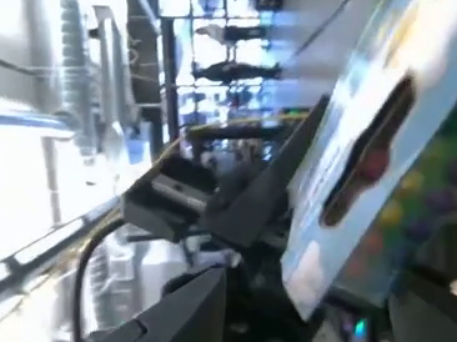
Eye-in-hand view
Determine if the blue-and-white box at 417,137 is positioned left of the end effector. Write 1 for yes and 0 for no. 0
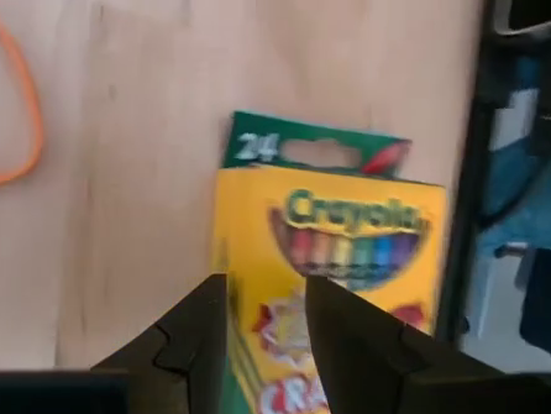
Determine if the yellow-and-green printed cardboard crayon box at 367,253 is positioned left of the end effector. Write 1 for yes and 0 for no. 0
